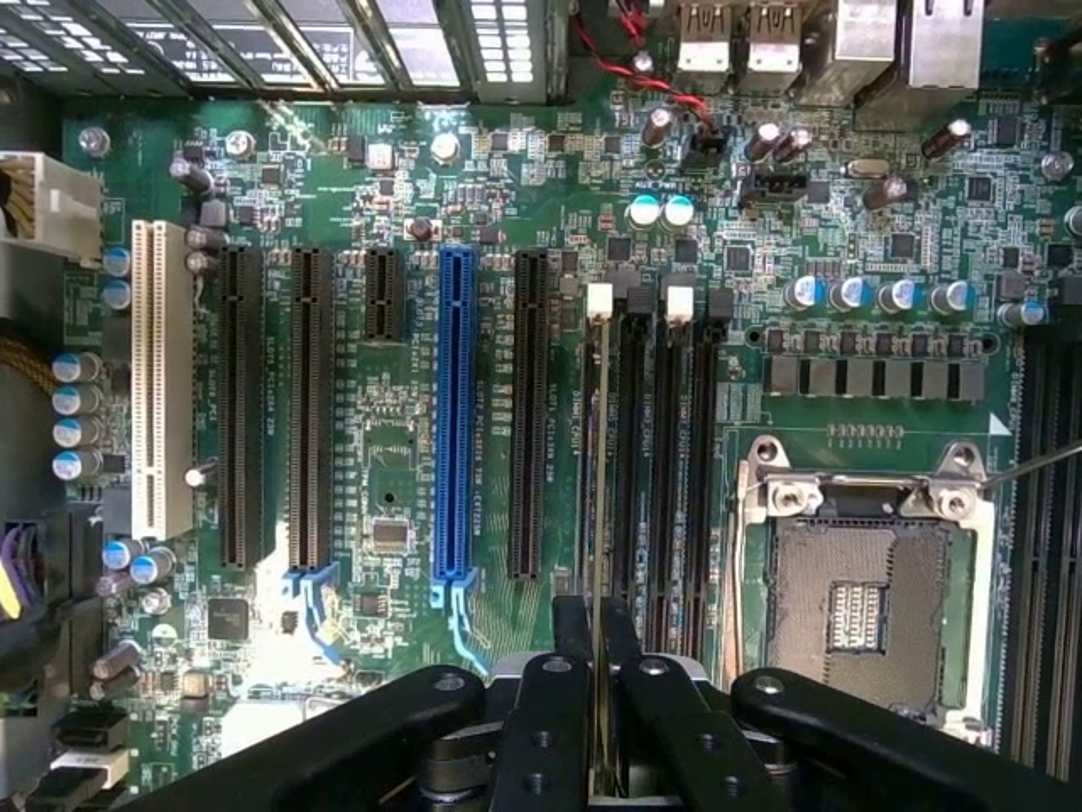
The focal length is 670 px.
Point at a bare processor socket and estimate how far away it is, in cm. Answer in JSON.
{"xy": [854, 594], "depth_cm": 18.8}
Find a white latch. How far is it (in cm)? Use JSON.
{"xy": [597, 300], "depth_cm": 17.0}
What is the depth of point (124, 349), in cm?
18.8
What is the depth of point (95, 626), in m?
0.190
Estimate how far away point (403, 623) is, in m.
0.194
